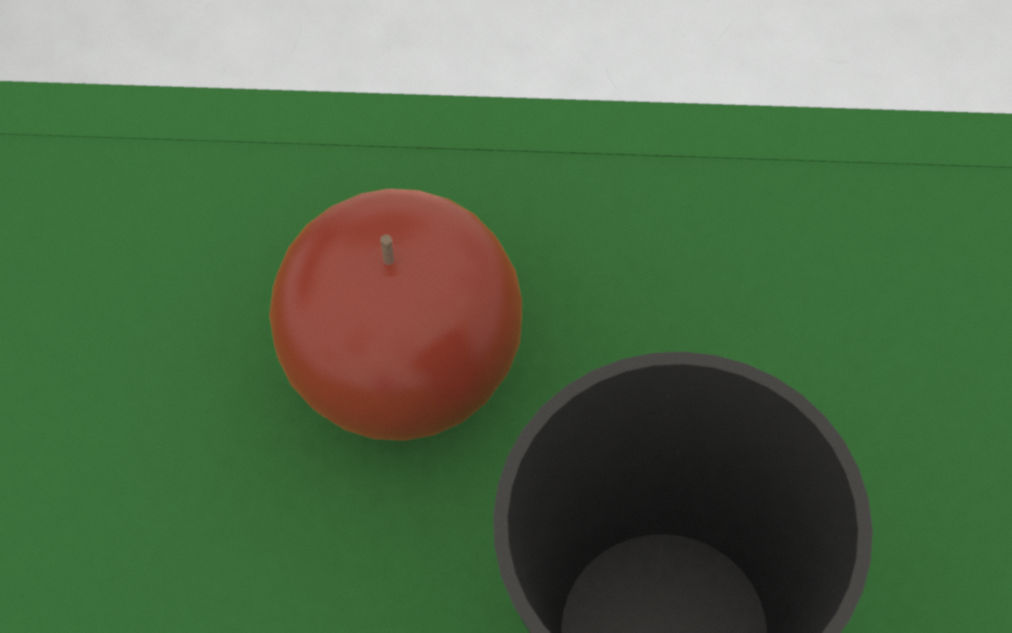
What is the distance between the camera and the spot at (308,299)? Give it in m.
0.487 m
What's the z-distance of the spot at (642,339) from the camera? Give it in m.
0.537 m
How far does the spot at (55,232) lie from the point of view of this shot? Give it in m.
0.554 m
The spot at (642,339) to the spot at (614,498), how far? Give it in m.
0.061 m
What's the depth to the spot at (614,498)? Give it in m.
0.490 m
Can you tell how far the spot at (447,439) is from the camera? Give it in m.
0.526 m
